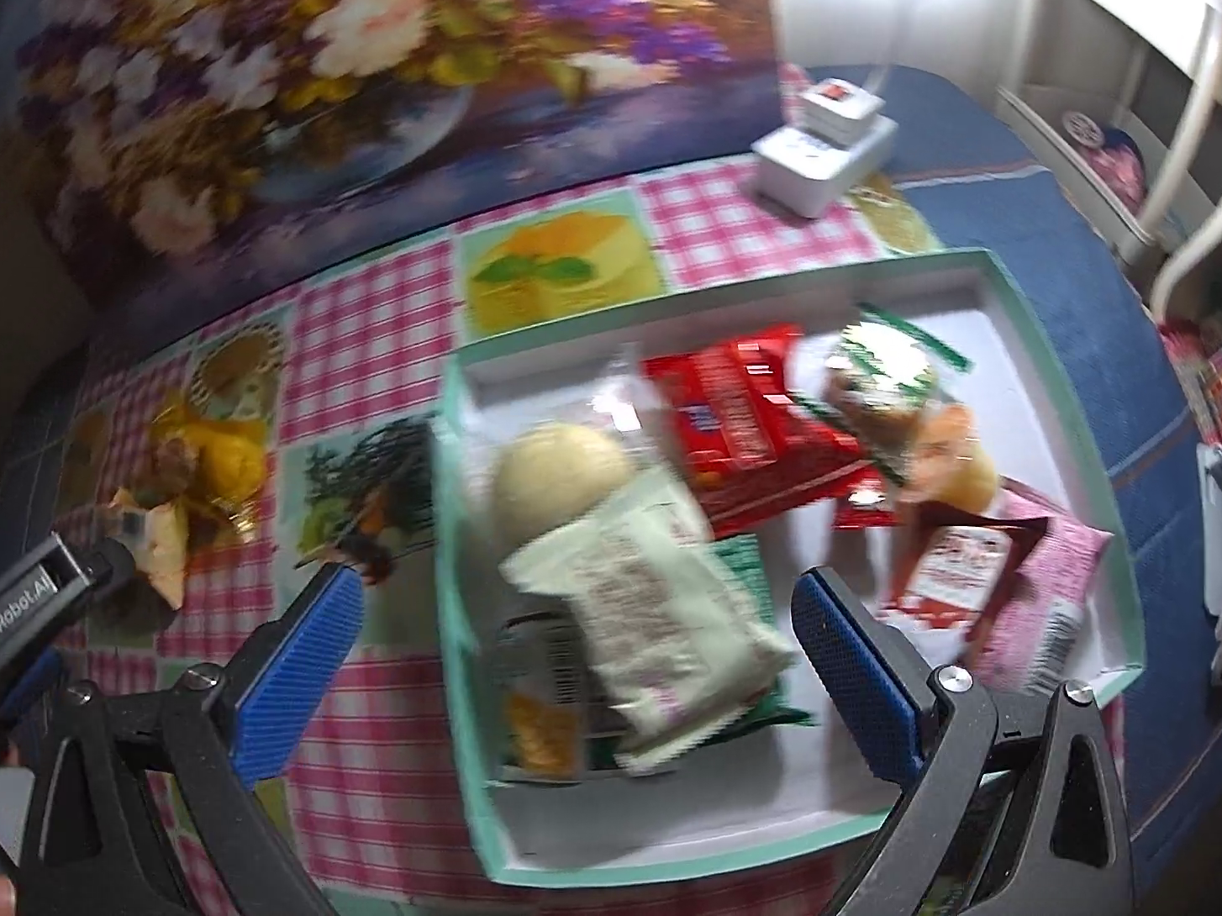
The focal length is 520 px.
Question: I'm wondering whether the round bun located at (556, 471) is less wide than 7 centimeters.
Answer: Yes

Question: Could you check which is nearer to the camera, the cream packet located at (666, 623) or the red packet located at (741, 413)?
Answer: The cream packet

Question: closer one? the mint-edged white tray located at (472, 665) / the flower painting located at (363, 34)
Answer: The mint-edged white tray

